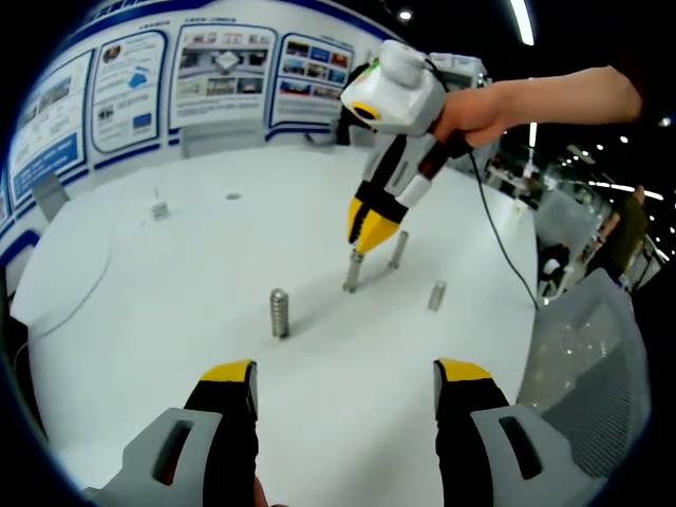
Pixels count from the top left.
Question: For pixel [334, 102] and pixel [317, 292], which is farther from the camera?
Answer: That would be pixel [334, 102].

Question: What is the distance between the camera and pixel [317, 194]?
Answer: Looks like 0.507 m.

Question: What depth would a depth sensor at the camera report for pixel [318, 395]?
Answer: That's 0.162 m.

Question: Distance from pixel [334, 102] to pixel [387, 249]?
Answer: 2.587 m or so.

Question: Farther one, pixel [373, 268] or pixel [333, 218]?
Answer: Farther: pixel [333, 218]

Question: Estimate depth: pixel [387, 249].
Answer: 0.362 m.

